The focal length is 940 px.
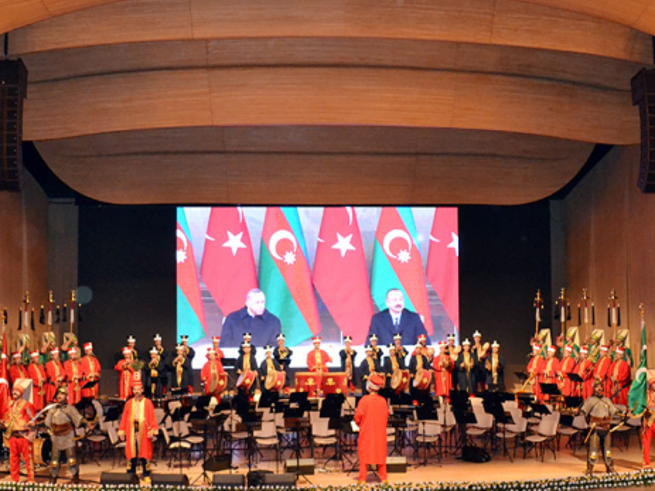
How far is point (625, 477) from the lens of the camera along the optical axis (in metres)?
11.9

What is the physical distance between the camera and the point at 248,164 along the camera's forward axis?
21067 millimetres

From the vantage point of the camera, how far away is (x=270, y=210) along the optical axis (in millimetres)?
21773

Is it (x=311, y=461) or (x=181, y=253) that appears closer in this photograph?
(x=311, y=461)

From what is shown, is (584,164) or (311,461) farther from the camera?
(584,164)

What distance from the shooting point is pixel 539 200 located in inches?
869

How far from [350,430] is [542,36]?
22.2 ft

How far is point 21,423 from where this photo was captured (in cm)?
1223

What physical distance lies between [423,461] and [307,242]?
8.63 meters

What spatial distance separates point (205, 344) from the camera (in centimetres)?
2168

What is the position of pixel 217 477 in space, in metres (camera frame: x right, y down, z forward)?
(-1.34, 2.82, 11.51)

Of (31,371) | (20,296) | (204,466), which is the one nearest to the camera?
(204,466)

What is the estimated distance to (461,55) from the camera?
16.7 m

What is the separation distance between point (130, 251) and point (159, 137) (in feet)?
10.3

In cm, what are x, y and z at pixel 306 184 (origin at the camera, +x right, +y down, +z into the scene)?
(-48, -138, 2135)

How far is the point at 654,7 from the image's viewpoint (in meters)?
12.9

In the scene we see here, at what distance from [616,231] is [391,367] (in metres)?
5.36

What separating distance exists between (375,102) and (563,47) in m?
3.60

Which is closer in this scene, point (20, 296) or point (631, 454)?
point (631, 454)

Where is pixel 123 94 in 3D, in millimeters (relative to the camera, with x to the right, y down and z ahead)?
(-3680, -2734, 16960)

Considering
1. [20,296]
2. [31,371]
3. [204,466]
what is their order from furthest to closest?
[20,296], [31,371], [204,466]

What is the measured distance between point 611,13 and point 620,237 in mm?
6704

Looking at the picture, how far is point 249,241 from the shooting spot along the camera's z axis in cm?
2168
